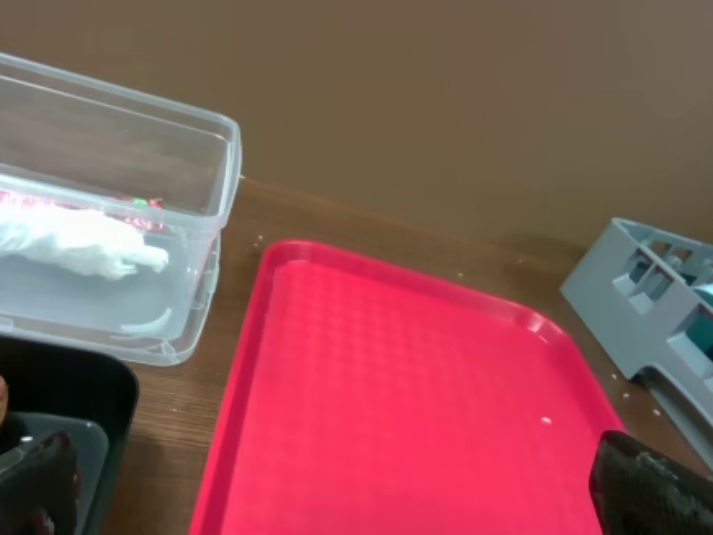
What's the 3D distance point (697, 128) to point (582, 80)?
~16.5 centimeters.
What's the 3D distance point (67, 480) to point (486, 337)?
~42.4 centimeters.
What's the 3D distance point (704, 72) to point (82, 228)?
~65.0 centimeters.
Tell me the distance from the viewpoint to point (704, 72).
~59.8 centimeters.
